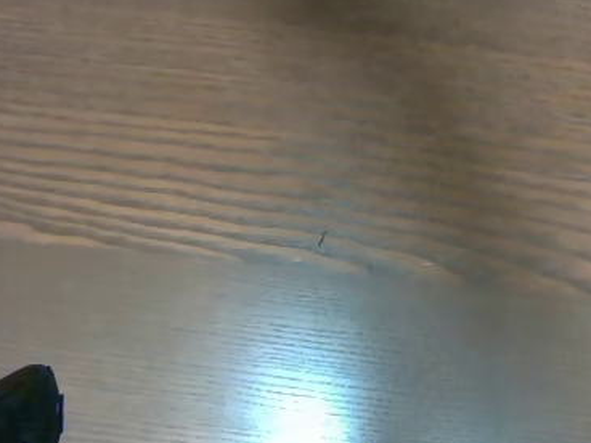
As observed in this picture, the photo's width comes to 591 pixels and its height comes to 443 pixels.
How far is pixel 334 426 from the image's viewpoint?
12.82 inches

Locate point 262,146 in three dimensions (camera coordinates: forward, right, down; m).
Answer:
(0.316, -0.019, -0.045)

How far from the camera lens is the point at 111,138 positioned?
32.3 cm

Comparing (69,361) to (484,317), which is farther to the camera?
(69,361)

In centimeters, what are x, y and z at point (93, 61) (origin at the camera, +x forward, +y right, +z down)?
(32.0, -11.8, -9.5)

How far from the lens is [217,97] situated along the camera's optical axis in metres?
0.316

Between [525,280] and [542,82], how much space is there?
0.399 ft

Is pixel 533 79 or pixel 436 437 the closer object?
pixel 533 79

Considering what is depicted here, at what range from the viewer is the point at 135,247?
327 millimetres

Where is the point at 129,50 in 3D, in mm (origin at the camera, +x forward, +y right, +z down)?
(318, -98, -102)

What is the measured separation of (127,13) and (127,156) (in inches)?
3.32

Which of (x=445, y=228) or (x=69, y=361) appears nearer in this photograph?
(x=445, y=228)

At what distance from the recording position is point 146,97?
319 millimetres

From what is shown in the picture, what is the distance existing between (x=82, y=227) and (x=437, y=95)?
0.228 metres

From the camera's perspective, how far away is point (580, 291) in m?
0.308

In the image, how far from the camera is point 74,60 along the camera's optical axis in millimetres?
321

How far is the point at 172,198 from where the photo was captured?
323 millimetres

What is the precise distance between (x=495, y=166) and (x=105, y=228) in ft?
0.784

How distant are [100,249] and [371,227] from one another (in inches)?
6.46

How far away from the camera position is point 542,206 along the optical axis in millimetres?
306

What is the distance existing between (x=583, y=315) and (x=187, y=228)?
25.1 cm
